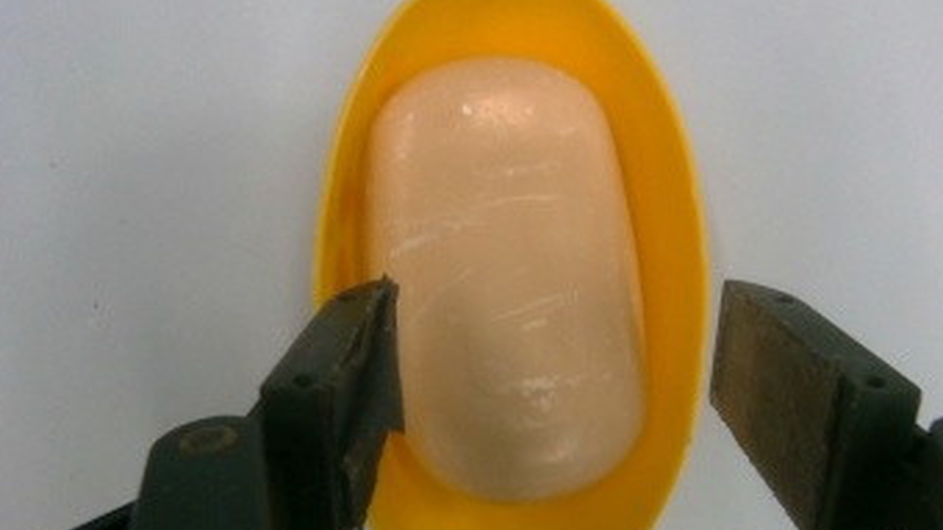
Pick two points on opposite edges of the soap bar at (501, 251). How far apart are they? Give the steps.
Real size ≈ 9.3 cm
Endpoints: (464, 63), (551, 498)
Apparent size = √((551 - 464)² + (498 - 63)²) = 444 px
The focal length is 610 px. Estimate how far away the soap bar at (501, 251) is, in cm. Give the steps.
Distance = focal length · real size / apparent size = 610 · 9.3 / 444 = 12.8 cm
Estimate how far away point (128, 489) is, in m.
0.157
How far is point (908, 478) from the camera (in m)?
0.070
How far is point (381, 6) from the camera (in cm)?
16.6
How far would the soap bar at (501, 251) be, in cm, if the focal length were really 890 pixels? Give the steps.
Distance = focal length · real size / apparent size = 890 · 9.3 / 444 = 18.6 cm
